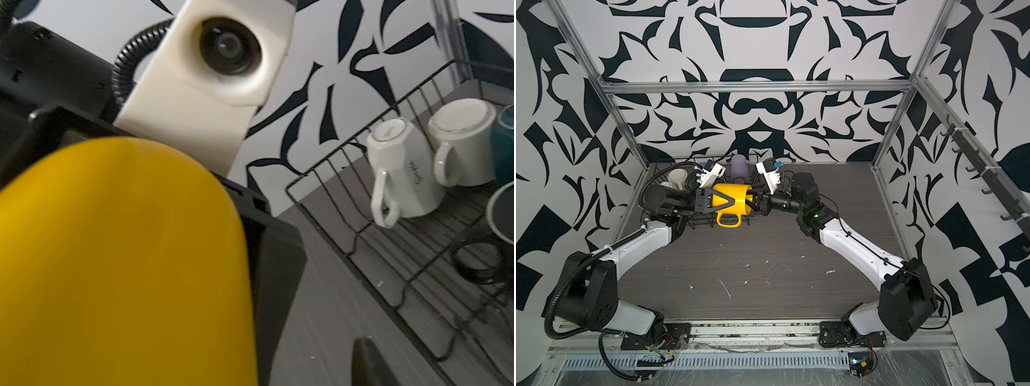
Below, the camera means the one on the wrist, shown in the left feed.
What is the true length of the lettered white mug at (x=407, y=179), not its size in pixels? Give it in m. The object referred to as the lettered white mug at (x=407, y=179) is roughly 0.125 m long.
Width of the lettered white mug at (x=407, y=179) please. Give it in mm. Side to side, the width of the lettered white mug at (x=407, y=179) is about 78 mm.
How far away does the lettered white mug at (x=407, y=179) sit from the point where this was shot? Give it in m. The lettered white mug at (x=407, y=179) sits 0.473 m from the camera.
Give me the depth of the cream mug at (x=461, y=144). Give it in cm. The cream mug at (x=461, y=144) sits 46.6 cm from the camera.
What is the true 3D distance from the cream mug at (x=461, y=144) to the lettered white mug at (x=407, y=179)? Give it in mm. Measured point to point, the cream mug at (x=461, y=144) and the lettered white mug at (x=407, y=179) are 79 mm apart.
